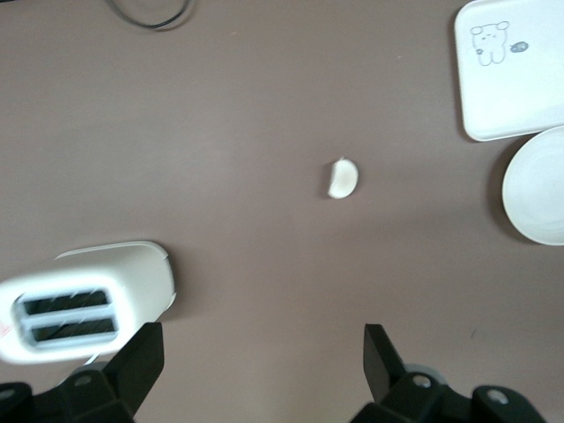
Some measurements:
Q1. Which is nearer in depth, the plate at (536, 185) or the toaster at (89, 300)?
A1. the toaster

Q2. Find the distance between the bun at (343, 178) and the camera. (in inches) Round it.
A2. 22 inches

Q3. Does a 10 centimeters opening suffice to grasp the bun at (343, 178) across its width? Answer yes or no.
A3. yes

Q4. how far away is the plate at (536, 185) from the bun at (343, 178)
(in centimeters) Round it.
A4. 33 centimeters

